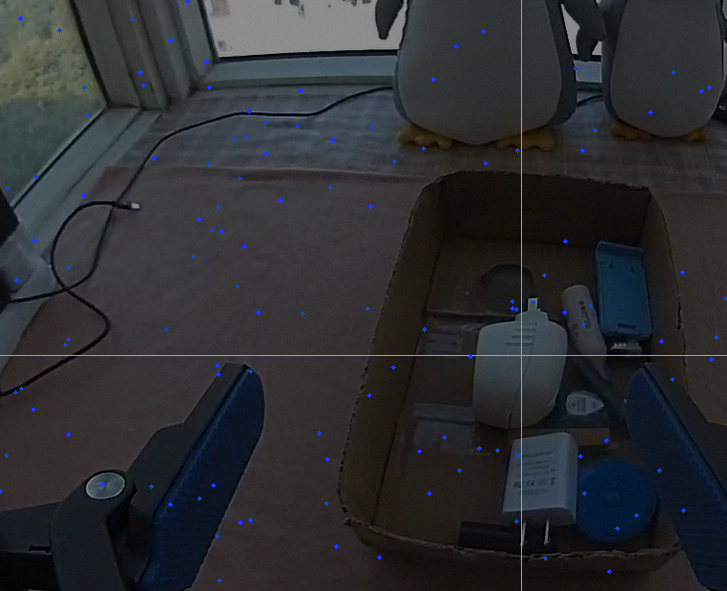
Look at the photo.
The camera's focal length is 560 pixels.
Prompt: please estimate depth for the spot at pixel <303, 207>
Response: about 50.3 centimetres

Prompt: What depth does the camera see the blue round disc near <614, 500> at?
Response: about 26.7 centimetres

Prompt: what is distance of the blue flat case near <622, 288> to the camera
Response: about 35.5 centimetres

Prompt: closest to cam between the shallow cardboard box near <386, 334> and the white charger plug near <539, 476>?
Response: the white charger plug

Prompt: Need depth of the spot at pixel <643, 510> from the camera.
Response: about 25.9 centimetres

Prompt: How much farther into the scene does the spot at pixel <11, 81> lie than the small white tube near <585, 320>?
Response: about 16.2 centimetres

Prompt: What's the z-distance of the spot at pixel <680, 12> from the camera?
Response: about 39.5 centimetres

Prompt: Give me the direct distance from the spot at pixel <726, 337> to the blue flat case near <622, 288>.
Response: about 8.7 centimetres

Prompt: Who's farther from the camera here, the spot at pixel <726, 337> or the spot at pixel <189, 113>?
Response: the spot at pixel <189, 113>

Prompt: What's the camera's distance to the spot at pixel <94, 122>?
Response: about 64.0 centimetres

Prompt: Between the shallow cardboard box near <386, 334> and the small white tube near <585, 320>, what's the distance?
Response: about 12.8 centimetres

